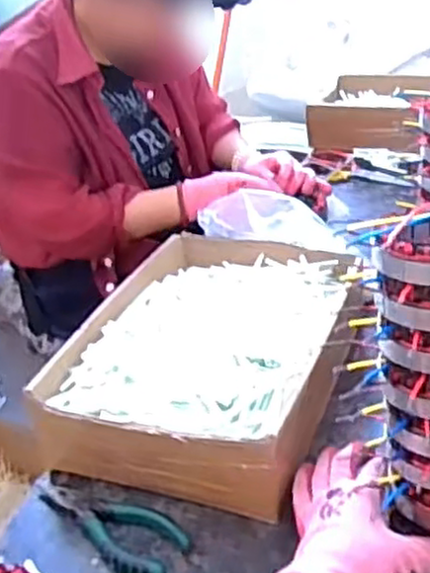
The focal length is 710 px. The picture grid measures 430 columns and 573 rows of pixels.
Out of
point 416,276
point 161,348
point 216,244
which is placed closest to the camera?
point 416,276

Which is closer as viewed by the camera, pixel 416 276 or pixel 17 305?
pixel 416 276

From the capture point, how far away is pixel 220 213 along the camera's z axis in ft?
2.933

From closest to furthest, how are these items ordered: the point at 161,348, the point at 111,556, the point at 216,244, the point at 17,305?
the point at 111,556 < the point at 161,348 < the point at 216,244 < the point at 17,305

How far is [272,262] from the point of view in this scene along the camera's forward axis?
33.64 inches

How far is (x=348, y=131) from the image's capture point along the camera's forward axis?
125.6 centimetres

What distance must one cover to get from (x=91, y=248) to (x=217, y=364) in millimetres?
496

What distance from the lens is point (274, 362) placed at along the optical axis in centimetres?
68.1

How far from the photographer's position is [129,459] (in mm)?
652

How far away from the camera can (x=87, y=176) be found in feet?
3.487

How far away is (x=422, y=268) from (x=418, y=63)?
108.2cm

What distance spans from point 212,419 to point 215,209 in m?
0.340

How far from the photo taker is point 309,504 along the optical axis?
587 millimetres

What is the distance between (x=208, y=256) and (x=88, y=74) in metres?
0.346

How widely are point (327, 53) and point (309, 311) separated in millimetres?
996

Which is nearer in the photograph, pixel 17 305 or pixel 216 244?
pixel 216 244

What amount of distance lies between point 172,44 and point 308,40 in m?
0.599

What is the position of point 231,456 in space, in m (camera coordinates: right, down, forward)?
(0.015, 0.134, 0.602)

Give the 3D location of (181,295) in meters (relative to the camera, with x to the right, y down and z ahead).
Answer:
(-0.036, 0.008, 0.797)

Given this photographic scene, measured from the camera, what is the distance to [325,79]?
151.7 centimetres

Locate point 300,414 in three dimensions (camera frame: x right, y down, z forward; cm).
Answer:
(7.5, 10.8, 63.7)

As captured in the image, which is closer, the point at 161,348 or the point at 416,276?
the point at 416,276

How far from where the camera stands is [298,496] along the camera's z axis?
1.993 feet
